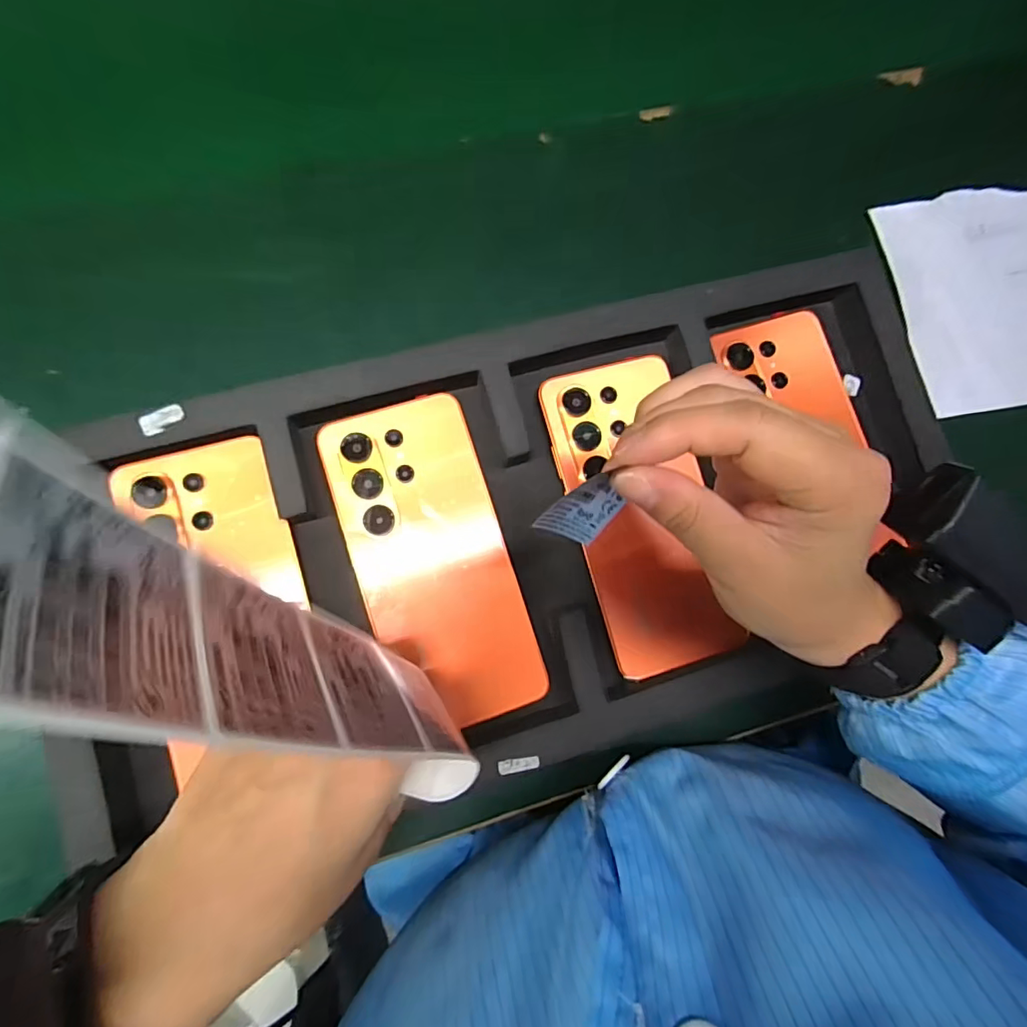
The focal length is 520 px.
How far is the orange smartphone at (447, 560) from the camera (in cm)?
27.2
